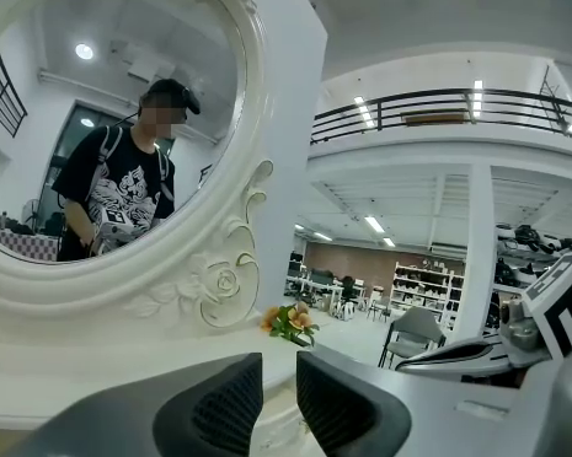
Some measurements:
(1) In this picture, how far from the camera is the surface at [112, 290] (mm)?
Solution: Approximately 154 millimeters
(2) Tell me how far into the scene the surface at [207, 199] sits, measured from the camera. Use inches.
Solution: Approximately 9.8 inches
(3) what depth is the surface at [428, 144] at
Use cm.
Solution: Approximately 191.3 centimeters
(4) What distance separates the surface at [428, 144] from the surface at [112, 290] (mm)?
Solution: Approximately 2839 millimeters
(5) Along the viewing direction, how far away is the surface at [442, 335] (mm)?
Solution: Approximately 1208 millimeters
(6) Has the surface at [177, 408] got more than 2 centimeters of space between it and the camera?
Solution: Yes
